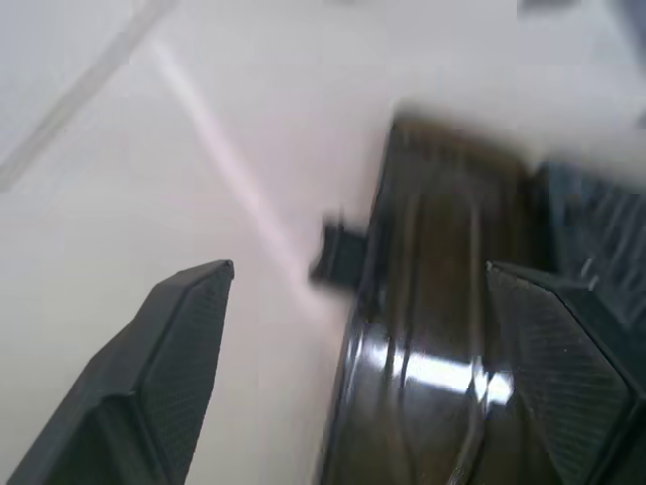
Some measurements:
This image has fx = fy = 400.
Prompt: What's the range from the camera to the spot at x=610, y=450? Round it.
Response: The estimated depth of the spot at x=610, y=450 from the camera is 6 cm.

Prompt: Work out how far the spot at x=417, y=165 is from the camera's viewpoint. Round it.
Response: The camera is separated from the spot at x=417, y=165 by 20 cm.

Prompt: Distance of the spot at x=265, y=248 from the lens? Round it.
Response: In this image, the depth of the spot at x=265, y=248 is roughly 17 cm.

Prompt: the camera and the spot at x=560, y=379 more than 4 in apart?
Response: No.

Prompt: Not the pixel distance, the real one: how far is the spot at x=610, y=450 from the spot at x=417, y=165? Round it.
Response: The actual distance between the spot at x=610, y=450 and the spot at x=417, y=165 is close to 16 cm.

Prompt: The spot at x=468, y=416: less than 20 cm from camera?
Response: Yes.

